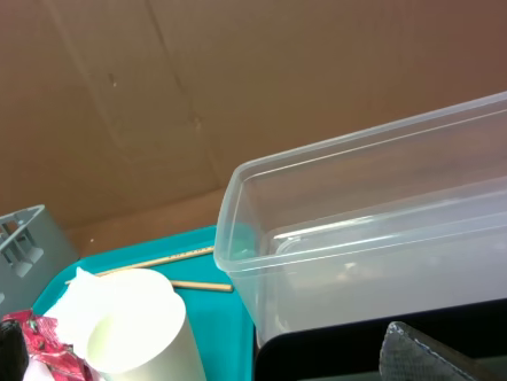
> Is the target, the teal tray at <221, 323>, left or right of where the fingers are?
Right, no doubt.
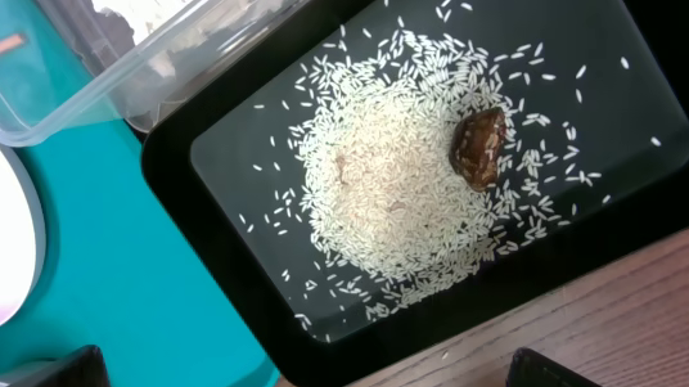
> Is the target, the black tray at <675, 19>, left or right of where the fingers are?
Right, no doubt.
